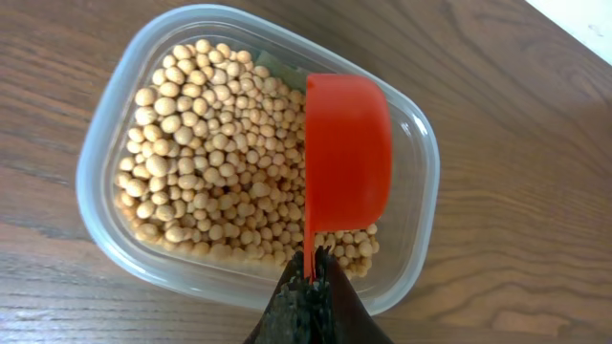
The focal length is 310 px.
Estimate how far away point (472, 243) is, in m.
0.284
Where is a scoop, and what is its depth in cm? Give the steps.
Position in the image: (347, 110)
Endpoints: (307, 176), (389, 177)
Size in pixels = √((389 - 307)² + (177 - 176)²) = 82 px
Physical size ≈ 2.7 cm
Depth = focal length × physical size / size in pixels = 310 × 2.7 / 82 = 10.2 cm
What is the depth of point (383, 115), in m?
0.101
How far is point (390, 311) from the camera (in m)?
0.240
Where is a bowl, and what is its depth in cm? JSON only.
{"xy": [234, 285], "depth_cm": 13.1}
